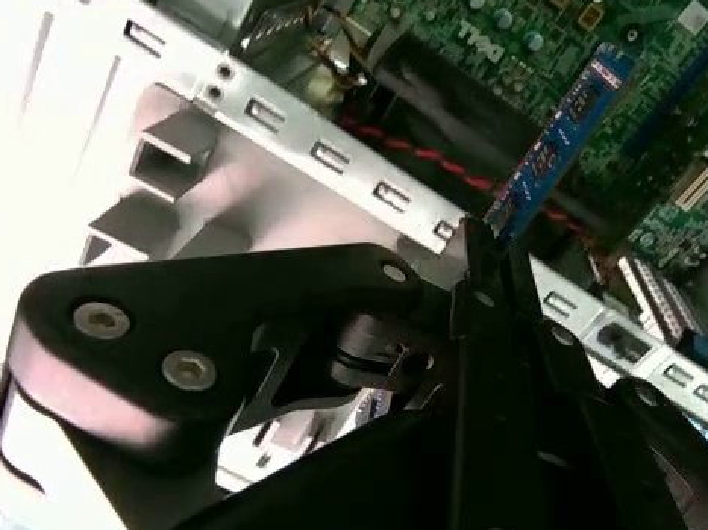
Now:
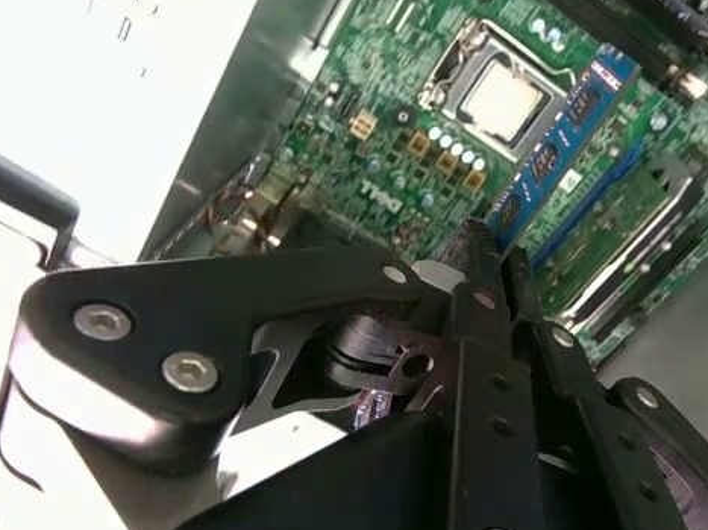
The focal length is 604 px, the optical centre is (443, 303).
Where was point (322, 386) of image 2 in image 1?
on the gripper
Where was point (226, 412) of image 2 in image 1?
on the gripper
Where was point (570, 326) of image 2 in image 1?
[687, 197]
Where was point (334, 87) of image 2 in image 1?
out of view
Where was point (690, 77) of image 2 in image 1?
out of view
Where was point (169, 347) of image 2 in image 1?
on the gripper
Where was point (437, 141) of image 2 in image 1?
out of view
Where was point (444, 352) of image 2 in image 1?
on the gripper
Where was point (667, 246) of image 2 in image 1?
out of view
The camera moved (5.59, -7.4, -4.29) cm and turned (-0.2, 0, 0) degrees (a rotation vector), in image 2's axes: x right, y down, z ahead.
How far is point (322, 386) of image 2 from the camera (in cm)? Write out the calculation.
In image 1: it moves with the camera, so can't triangulate
Depth by eye ≈ 11.4 cm
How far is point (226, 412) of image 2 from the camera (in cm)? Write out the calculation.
In image 1: it moves with the camera, so can't triangulate
Depth by eye ≈ 7.3 cm
